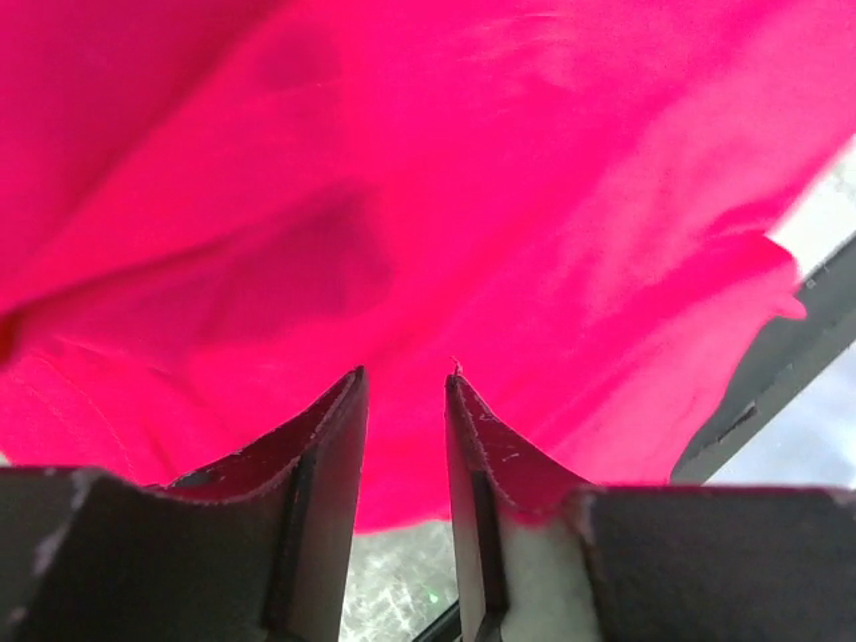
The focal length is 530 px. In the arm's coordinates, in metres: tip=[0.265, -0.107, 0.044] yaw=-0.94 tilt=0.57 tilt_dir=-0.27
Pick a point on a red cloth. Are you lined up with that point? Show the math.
Red cloth: at (262, 197)
Where the gripper would land: (366, 334)
Offset right in the image ~ -0.027 m
Offset up in the image ~ 0.051 m
Image right, in the arm's axes = (cos(yaw), sin(yaw)) = (cos(-0.94), sin(-0.94)) = (0.590, -0.808)
Image up, in the arm's axes = (-sin(yaw), cos(yaw)) = (0.808, 0.590)
Move = offset right * image right + offset up * image up = -0.027 * (0.590, -0.808) + 0.051 * (0.808, 0.590) = (0.025, 0.052) m
Goal = tip + move = (0.265, -0.107) + (0.025, 0.052) = (0.290, -0.055) m
Length of the move = sqrt(0.025**2 + 0.052**2) = 0.058 m
Lined up (within 0.02 m)? 0.058 >= 0.02, so no
